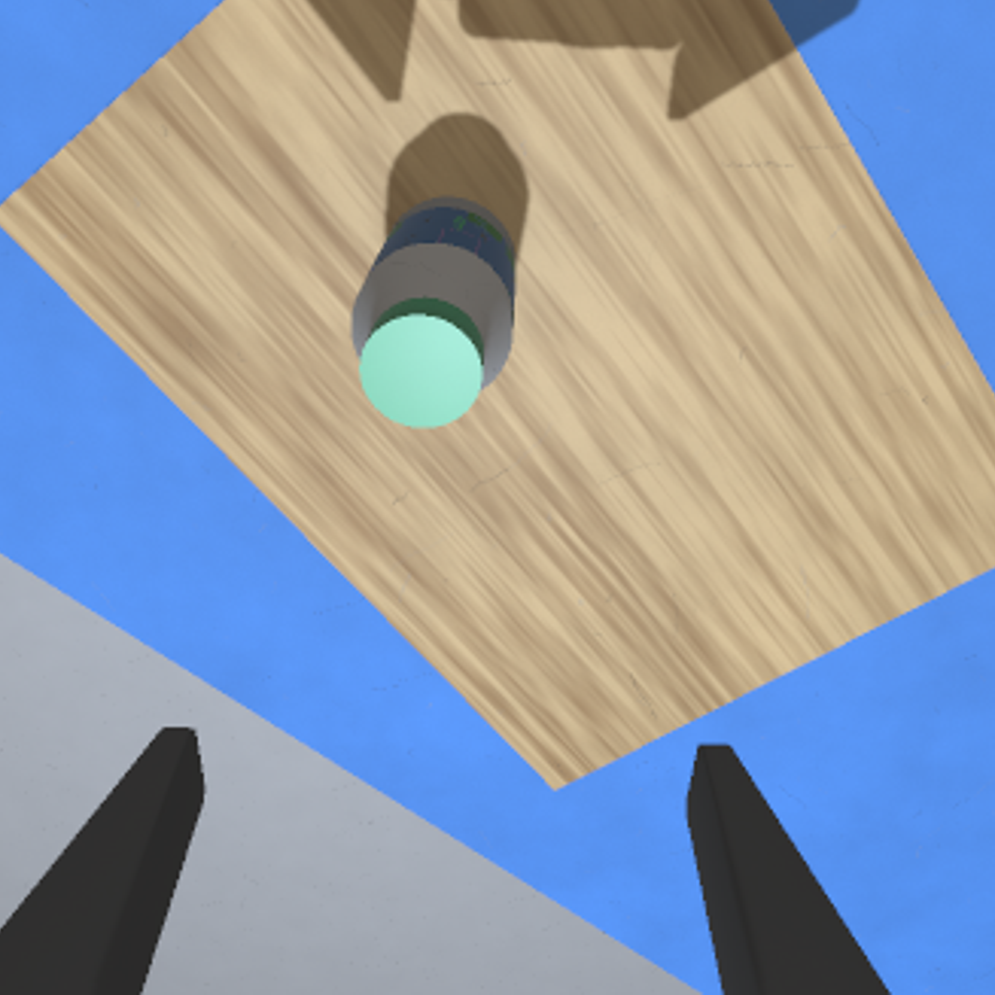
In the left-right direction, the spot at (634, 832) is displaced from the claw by 7 cm right.
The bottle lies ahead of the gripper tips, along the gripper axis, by 11 cm.
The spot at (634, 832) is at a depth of 43 cm.
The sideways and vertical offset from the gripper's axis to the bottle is 1 cm left and 2 cm up.
